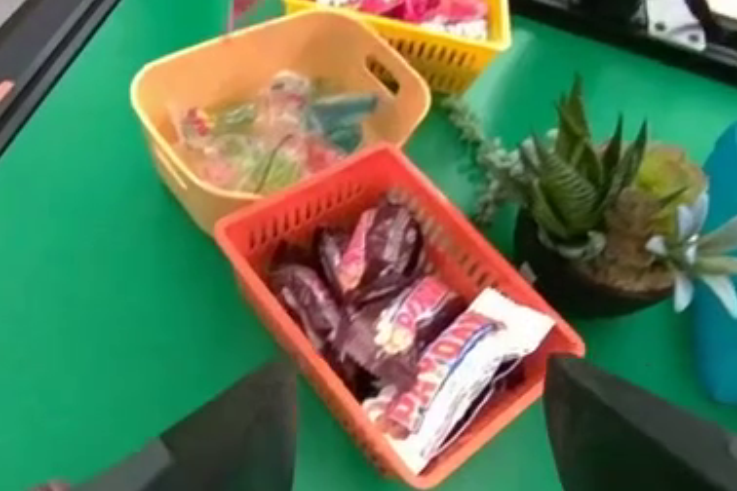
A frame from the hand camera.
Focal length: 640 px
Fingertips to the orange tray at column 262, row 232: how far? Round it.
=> Around 22 cm, I'd say.
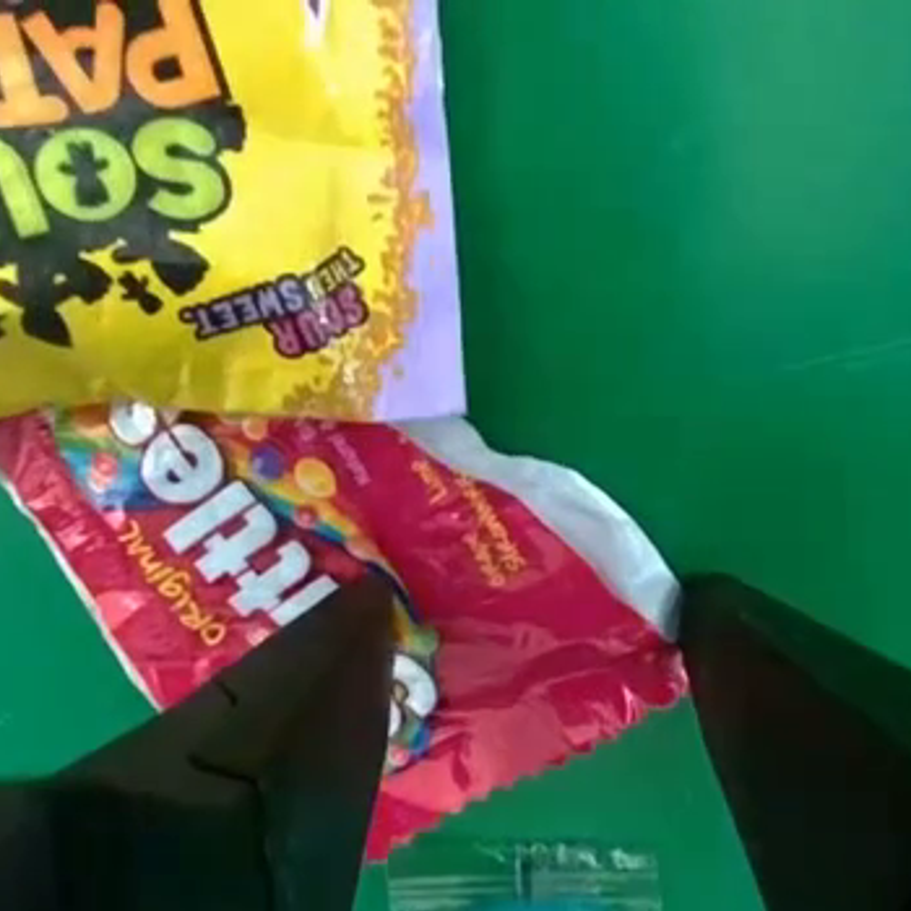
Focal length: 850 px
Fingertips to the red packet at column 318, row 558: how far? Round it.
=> Around 3 cm, I'd say.
